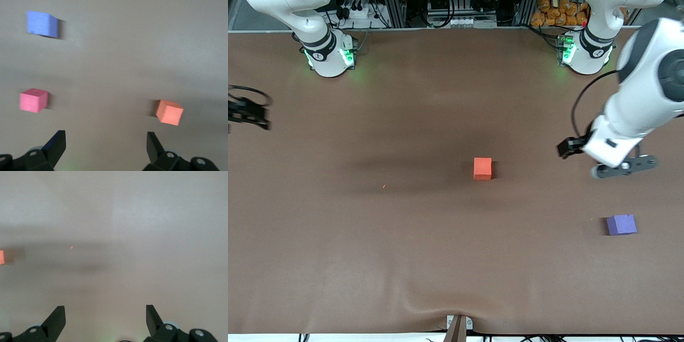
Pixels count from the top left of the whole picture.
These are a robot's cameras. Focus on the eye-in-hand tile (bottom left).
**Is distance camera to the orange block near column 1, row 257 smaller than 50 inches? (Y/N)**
Y.

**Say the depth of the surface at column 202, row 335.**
3.6 inches.

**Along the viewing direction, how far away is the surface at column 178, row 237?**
22.7 inches.

